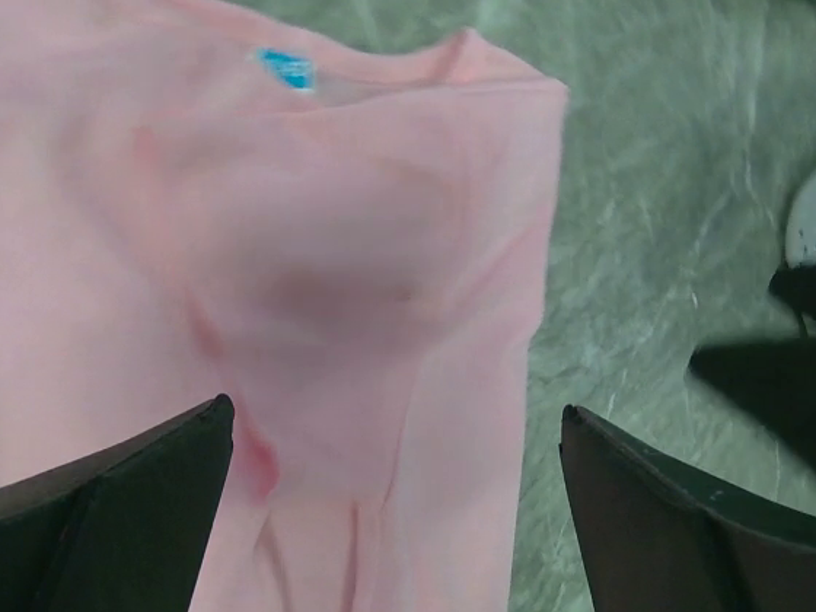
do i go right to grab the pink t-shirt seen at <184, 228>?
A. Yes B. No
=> B.
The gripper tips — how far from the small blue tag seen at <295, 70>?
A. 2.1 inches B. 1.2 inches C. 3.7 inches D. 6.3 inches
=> D.
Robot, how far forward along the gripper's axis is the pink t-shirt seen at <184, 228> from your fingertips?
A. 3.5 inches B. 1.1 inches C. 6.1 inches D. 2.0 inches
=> A.
